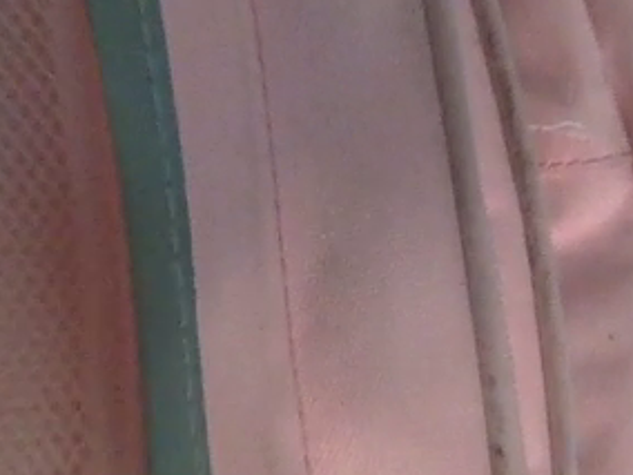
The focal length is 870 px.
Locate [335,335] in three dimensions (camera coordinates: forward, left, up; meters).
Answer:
(0.121, -0.003, -0.013)

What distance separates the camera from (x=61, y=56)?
10.7 cm

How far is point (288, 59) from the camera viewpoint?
11.8 cm

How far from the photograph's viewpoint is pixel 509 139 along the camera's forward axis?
14.7cm

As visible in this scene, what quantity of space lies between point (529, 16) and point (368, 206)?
0.06m

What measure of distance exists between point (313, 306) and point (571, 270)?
6.5cm

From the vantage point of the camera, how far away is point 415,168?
12.8 centimetres

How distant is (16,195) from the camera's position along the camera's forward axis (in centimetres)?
10.6

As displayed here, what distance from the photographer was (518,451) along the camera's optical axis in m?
0.13

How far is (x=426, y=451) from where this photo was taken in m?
0.13

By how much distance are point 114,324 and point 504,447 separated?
6.1cm

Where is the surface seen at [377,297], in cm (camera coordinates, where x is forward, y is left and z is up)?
(12.4, -0.9, -0.8)

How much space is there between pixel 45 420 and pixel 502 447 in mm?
66

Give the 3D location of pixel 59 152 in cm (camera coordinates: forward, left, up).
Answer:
(10.7, 3.2, 1.1)

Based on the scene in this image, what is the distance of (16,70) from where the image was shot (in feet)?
0.35

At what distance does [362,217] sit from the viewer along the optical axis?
12.4cm
